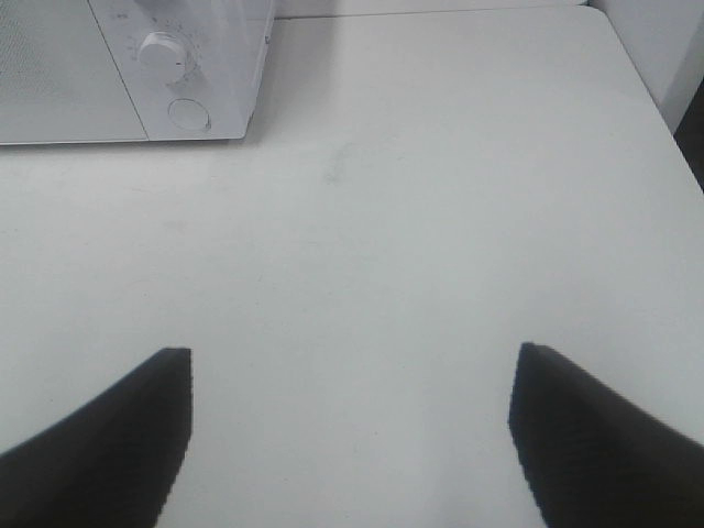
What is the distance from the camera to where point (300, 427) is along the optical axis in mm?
358

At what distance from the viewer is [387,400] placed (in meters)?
0.365

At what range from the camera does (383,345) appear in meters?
0.391

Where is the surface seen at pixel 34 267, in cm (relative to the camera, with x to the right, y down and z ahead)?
(-26.1, 2.1, 45.5)

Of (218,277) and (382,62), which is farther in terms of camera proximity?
(382,62)

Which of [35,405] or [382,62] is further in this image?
[382,62]

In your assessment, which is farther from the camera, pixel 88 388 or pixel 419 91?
pixel 419 91

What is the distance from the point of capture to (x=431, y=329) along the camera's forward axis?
1.302ft

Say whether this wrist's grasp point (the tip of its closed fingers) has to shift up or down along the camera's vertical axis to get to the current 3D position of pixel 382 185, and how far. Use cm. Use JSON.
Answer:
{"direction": "up", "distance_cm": 8.3}

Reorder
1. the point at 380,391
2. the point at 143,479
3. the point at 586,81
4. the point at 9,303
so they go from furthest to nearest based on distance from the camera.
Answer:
the point at 586,81 → the point at 9,303 → the point at 380,391 → the point at 143,479

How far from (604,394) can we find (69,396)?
38.1 cm

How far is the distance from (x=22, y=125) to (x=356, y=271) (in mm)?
346

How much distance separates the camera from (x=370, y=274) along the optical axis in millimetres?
431

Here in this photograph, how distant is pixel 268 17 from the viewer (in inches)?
24.39

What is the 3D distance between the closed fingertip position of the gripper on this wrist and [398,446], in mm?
247

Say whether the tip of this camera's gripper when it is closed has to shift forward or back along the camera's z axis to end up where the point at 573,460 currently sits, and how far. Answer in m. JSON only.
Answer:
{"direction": "back", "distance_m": 0.026}

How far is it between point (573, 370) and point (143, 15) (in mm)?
429

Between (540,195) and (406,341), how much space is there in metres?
0.185

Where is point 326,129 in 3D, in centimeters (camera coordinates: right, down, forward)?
(-2.6, -11.3, 54.7)

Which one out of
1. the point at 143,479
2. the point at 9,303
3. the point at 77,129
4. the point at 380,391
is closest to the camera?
the point at 143,479

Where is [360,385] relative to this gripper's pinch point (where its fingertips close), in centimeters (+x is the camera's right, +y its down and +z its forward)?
(0.5, 6.6, 25.3)

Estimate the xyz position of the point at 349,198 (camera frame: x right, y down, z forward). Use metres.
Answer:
(-0.003, -0.039, 0.485)

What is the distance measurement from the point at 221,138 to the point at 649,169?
1.269ft

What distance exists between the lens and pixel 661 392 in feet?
1.178

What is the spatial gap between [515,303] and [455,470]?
132mm

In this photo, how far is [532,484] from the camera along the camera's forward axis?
111 millimetres

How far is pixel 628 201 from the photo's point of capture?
465 mm
